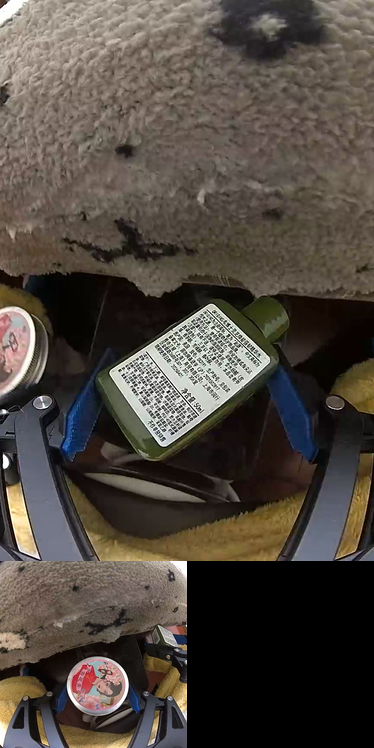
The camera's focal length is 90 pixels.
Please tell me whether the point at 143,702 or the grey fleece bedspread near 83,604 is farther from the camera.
grey fleece bedspread near 83,604

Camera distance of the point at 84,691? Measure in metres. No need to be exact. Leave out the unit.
0.08

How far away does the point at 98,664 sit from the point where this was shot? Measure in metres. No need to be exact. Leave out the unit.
0.10

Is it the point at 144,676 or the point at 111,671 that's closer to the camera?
point at 111,671

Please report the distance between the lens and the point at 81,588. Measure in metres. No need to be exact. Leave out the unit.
0.07

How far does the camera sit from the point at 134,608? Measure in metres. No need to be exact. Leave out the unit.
0.12

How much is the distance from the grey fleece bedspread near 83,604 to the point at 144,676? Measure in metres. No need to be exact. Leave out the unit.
0.26

